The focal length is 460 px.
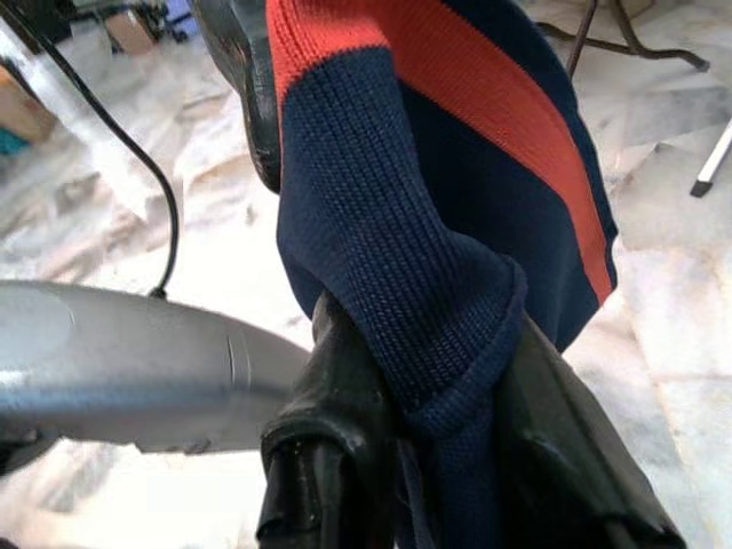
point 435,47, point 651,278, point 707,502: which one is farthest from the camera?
point 651,278

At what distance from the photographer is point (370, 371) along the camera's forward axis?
0.201ft

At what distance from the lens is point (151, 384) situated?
25.2 cm

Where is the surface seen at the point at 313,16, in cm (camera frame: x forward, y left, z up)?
(6.5, 0.7, 3.6)

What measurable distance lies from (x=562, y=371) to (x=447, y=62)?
0.067 m

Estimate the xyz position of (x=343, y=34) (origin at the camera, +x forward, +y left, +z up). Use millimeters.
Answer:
(63, 3, 33)

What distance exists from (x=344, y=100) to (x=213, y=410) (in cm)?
26.1

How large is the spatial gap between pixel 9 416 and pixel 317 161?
0.244m

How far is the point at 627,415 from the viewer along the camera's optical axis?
75.7cm

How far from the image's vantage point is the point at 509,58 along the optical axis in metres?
0.102

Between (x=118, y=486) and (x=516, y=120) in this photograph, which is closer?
(x=516, y=120)

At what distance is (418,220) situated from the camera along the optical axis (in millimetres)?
59

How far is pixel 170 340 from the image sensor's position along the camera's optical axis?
26.6cm

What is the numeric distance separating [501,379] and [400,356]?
0.044ft

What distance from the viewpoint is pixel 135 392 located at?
0.247 m

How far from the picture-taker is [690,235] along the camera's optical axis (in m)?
0.838

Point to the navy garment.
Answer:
(446, 217)

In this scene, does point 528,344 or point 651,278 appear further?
point 651,278
